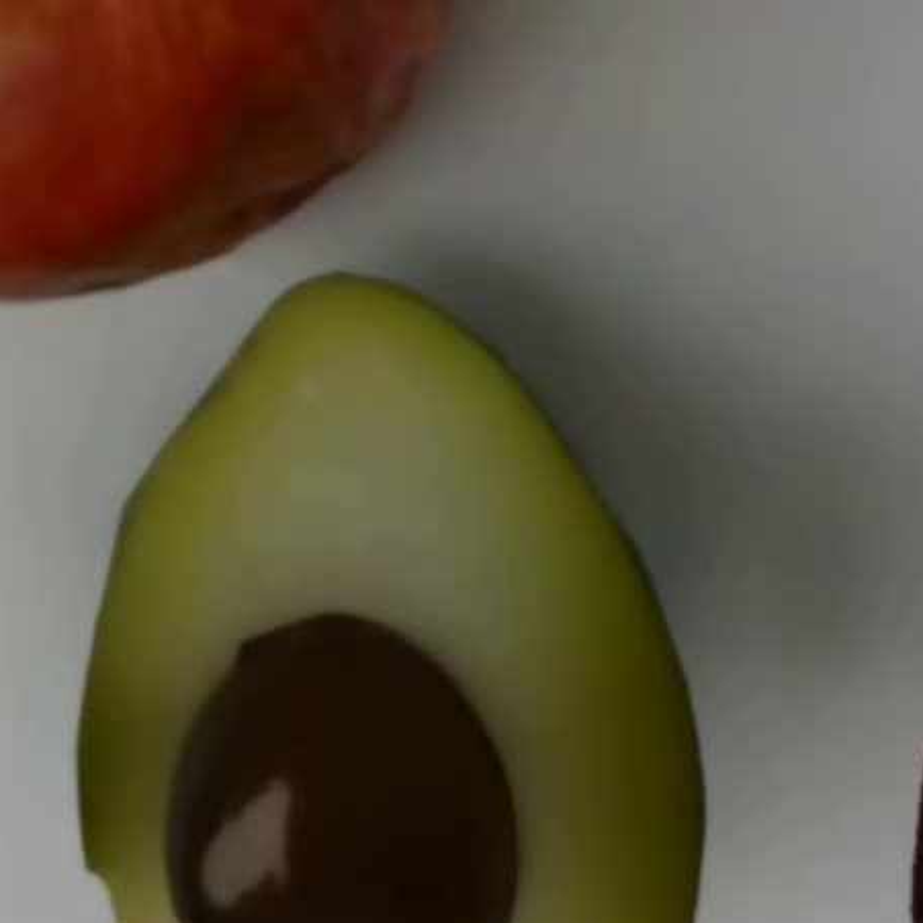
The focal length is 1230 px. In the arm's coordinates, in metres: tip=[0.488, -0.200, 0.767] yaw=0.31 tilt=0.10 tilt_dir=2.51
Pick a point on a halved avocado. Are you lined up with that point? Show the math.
Halved avocado: at (391, 741)
Spot straight below the gripper: (433, 816)
Offset right in the picture: about -0.003 m
Offset up in the picture: about 0.009 m
Picture right, in the arm's axes = (cos(yaw), sin(yaw)) = (cos(0.31), sin(0.31)) = (0.952, 0.305)
Picture up, in the arm's axes = (-sin(yaw), cos(yaw)) = (-0.305, 0.952)
Move = offset right * picture right + offset up * picture up = -0.003 * (0.952, 0.305) + 0.009 * (-0.305, 0.952) = (-0.006, 0.008) m
Target = tip + move = (0.488, -0.200) + (-0.006, 0.008) = (0.482, -0.192) m
Distance to move = sqrt((-0.006)^2 + 0.008^2) = 0.010 m
Lined up (within 0.02 m)? 0.010 < 0.02, so yes
